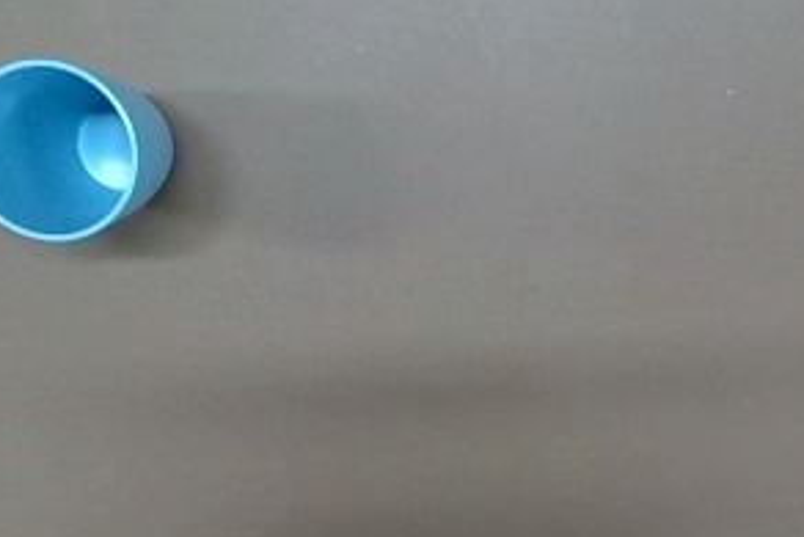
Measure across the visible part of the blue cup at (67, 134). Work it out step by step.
True span ~ 8.6 cm
Opposite edges: (29, 234), (91, 72)
Apparent span = sqrt((91 - 29)**2 + (234 - 72)**2) = 173 px
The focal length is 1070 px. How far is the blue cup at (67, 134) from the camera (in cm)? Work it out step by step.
Distance = focal length * true span / apparent span = 1070 * 8.6 / 173 = 53.2 cm
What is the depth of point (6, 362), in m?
0.600
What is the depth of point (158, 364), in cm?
60.2
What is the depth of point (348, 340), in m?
0.599
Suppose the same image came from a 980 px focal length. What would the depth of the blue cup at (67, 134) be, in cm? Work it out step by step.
Distance = focal length * true span / apparent span = 980 * 8.6 / 173 = 48.7 cm
